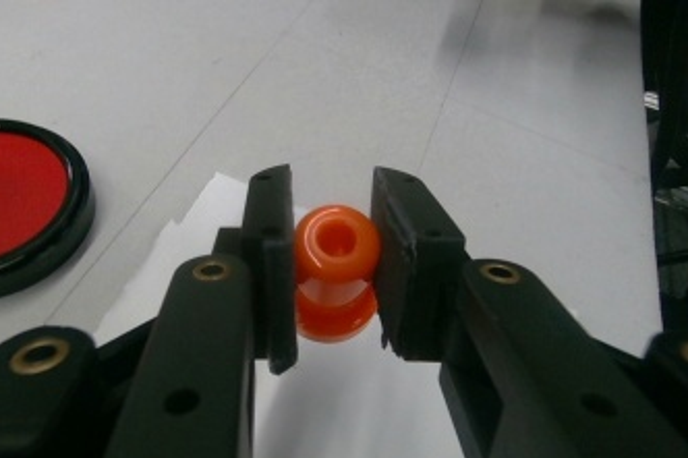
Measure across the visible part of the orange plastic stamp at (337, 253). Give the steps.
True span ≈ 3.0 cm
Edge pixels: (337, 206), (337, 340)
Apparent span = 340 - 206 = 134 px
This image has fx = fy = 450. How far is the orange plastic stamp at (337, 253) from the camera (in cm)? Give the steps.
Distance from the camera = focal length · true span / apparent span = 450 · 3.0 / 134 = 10.1 cm
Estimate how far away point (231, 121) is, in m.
0.20
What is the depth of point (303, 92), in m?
0.22
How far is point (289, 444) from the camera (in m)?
0.13
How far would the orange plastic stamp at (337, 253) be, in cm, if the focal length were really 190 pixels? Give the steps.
Distance from the camera = focal length · true span / apparent span = 190 · 3.0 / 134 = 4.3 cm
